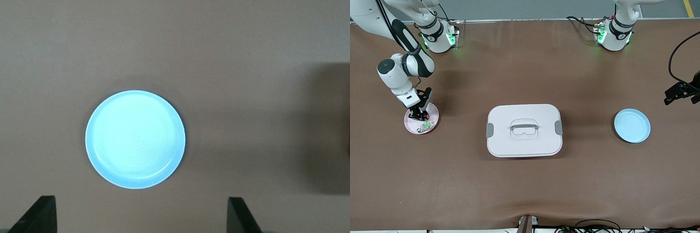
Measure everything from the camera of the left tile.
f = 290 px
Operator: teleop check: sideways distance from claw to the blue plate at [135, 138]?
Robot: Left by 3.7 centimeters
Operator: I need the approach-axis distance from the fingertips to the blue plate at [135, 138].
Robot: 38.5 centimeters
